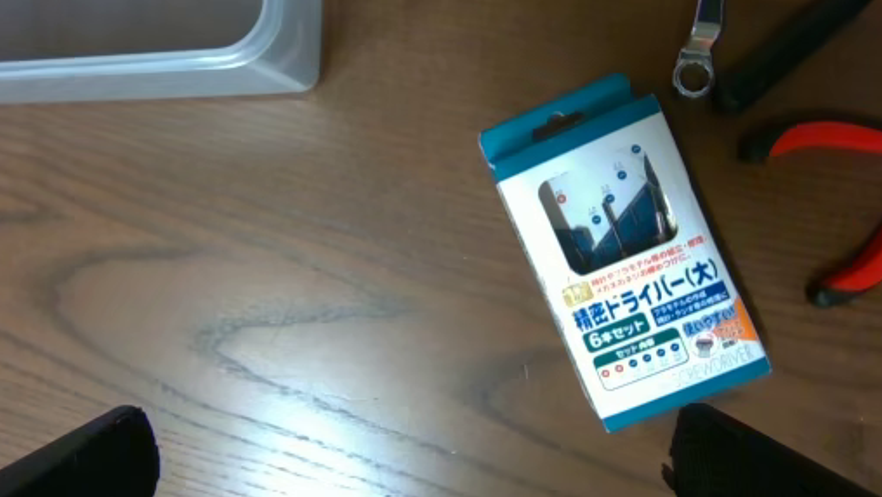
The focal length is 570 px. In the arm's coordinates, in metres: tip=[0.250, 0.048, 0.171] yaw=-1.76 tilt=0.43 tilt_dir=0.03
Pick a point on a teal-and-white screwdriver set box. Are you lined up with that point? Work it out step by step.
Teal-and-white screwdriver set box: at (653, 318)
Spot straight below the gripper: (442, 310)
Error right in the picture ~ 0.094 m
Error up in the picture ~ 0.001 m
Picture right, in the arm's axes = (cos(yaw), sin(yaw)) = (cos(-1.76), sin(-1.76)) = (-0.188, -0.982)
Picture up, in the arm's axes = (-sin(yaw), cos(yaw)) = (0.982, -0.188)
Move = error right * picture right + error up * picture up = 0.094 * (-0.188, -0.982) + 0.001 * (0.982, -0.188) = (-0.017, -0.092) m
New position = tip + move = (0.250, 0.048) + (-0.017, -0.092) = (0.233, -0.044) m
Distance to move = sqrt((-0.017)**2 + (-0.092)**2) = 0.094 m
Lined up (within 0.02 m)? 0.094 >= 0.02, so no
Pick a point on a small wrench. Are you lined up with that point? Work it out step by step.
Small wrench: at (695, 56)
Spot straight below the gripper: (442, 310)
Error right in the picture ~ 0.115 m
Error up in the picture ~ 0.118 m
Picture right, in the arm's axes = (cos(yaw), sin(yaw)) = (cos(-1.76), sin(-1.76)) = (-0.188, -0.982)
Picture up, in the arm's axes = (-sin(yaw), cos(yaw)) = (0.982, -0.188)
Move = error right * picture right + error up * picture up = 0.115 * (-0.188, -0.982) + 0.118 * (0.982, -0.188) = (0.094, -0.135) m
New position = tip + move = (0.250, 0.048) + (0.094, -0.135) = (0.344, -0.087) m
Distance to move = sqrt(0.094**2 + (-0.135)**2) = 0.165 m
Lined up (within 0.02 m)? 0.165 >= 0.02, so no
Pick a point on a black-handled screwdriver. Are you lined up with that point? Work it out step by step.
Black-handled screwdriver: at (830, 13)
Spot straight below the gripper: (442, 310)
Error right in the picture ~ 0.170 m
Error up in the picture ~ 0.134 m
Picture right, in the arm's axes = (cos(yaw), sin(yaw)) = (cos(-1.76), sin(-1.76)) = (-0.188, -0.982)
Picture up, in the arm's axes = (-sin(yaw), cos(yaw)) = (0.982, -0.188)
Move = error right * picture right + error up * picture up = 0.170 * (-0.188, -0.982) + 0.134 * (0.982, -0.188) = (0.100, -0.192) m
New position = tip + move = (0.250, 0.048) + (0.100, -0.192) = (0.350, -0.144) m
Distance to move = sqrt(0.100**2 + (-0.192)**2) = 0.216 m
Lined up (within 0.02 m)? 0.216 >= 0.02, so no
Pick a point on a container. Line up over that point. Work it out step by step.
Container: at (4, 18)
Spot straight below the gripper: (442, 310)
Error right in the picture ~ -0.233 m
Error up in the picture ~ 0.153 m
Picture right, in the arm's axes = (cos(yaw), sin(yaw)) = (cos(-1.76), sin(-1.76)) = (-0.188, -0.982)
Picture up, in the arm's axes = (-sin(yaw), cos(yaw)) = (0.982, -0.188)
Move = error right * picture right + error up * picture up = -0.233 * (-0.188, -0.982) + 0.153 * (0.982, -0.188) = (0.194, 0.200) m
New position = tip + move = (0.250, 0.048) + (0.194, 0.200) = (0.444, 0.248) m
Distance to move = sqrt(0.194**2 + 0.200**2) = 0.279 m
Already lined up (within 0.02 m)? 0.279 >= 0.02, so no
